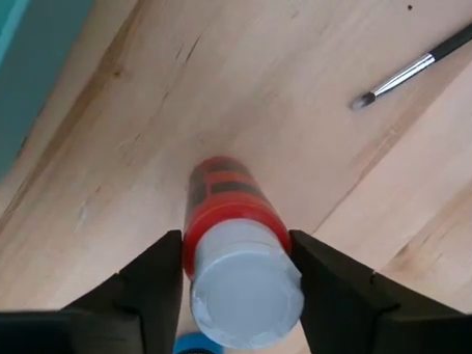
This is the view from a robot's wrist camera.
the white cap seen at 248,299 grasp width (metres): 0.025
estimated depth of the white cap seen at 248,299 (metres): 0.079
